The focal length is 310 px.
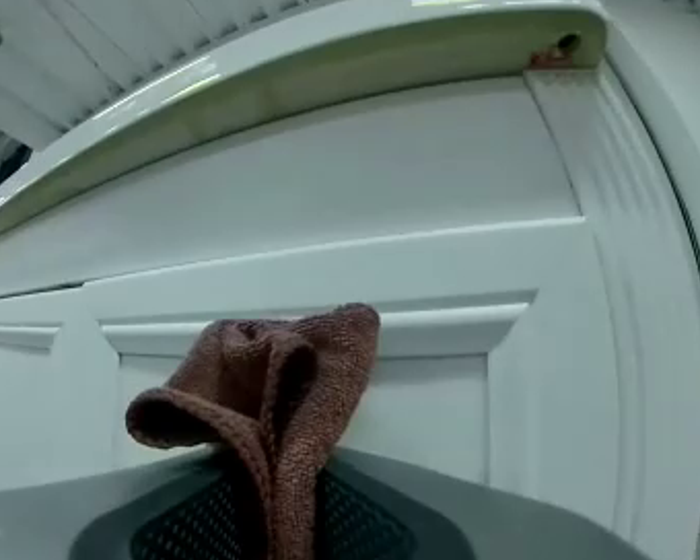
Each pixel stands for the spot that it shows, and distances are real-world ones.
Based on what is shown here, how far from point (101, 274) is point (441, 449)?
0.780 feet

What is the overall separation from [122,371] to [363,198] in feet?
0.562

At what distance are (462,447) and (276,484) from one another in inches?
2.80

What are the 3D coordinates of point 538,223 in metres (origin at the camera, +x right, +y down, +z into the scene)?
(0.078, -0.023, 0.123)

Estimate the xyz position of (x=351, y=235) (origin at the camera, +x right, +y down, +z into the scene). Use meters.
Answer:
(0.001, -0.021, 0.147)

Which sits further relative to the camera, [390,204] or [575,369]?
[390,204]

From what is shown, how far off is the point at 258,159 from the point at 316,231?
6.7cm

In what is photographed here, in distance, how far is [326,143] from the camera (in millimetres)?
169

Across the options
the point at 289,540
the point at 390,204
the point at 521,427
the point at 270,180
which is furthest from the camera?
the point at 270,180

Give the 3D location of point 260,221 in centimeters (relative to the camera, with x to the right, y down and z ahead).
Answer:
(-4.8, -3.2, 16.2)

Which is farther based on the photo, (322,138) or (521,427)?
(322,138)

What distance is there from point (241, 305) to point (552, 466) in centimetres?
14.6

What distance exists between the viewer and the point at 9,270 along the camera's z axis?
22.8 centimetres

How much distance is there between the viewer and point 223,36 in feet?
6.061

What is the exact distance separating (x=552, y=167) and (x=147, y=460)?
25.8cm

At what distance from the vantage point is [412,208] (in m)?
0.145

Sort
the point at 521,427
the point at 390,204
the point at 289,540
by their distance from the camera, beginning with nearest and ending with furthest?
the point at 289,540 < the point at 521,427 < the point at 390,204

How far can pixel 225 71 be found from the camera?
0.516ft

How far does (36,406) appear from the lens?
0.546 ft

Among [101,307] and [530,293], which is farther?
[101,307]

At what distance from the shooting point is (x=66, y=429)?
148 mm

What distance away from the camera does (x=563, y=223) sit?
0.396 ft

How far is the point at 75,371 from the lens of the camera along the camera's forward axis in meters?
0.160
